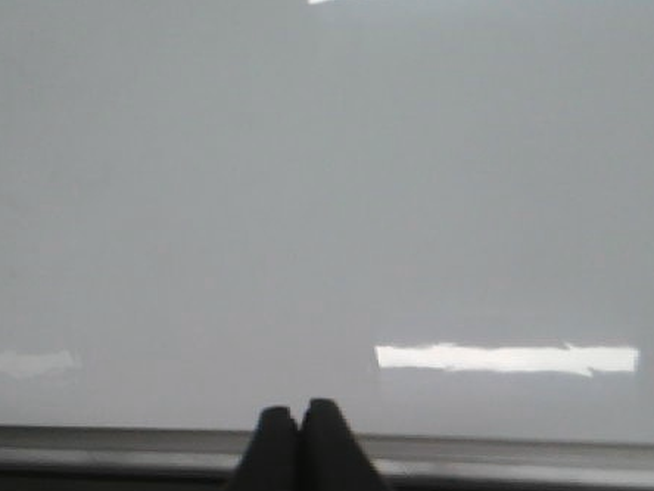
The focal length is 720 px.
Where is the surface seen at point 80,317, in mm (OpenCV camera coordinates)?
(-127, 37, 368)

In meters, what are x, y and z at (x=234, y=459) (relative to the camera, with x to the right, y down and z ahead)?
(-0.043, 0.100, 0.335)

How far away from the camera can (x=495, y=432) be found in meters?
0.320

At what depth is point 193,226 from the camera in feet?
1.193

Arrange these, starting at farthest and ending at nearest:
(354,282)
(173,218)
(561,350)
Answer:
(173,218) → (354,282) → (561,350)

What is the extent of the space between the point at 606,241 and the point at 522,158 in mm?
52

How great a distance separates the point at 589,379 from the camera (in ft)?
1.031

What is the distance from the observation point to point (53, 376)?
36.5 centimetres

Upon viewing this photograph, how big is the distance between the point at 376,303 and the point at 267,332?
5.5 cm

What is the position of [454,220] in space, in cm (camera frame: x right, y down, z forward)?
(5.9, -1.2, 33.6)

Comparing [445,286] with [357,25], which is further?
[357,25]

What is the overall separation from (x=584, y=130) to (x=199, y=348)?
206 millimetres

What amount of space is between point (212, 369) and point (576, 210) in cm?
18.5

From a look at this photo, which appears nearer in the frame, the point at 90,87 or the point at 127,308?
the point at 127,308

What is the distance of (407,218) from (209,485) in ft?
0.521

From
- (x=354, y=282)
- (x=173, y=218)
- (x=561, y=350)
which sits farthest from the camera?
(x=173, y=218)

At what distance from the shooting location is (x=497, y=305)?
327 millimetres

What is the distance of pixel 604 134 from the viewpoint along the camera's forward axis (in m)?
0.327

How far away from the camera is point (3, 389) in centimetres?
36.9

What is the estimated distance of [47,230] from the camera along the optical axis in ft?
1.247

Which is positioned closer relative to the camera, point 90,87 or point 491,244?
point 491,244

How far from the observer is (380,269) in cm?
34.0

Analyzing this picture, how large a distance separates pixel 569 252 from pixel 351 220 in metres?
0.099
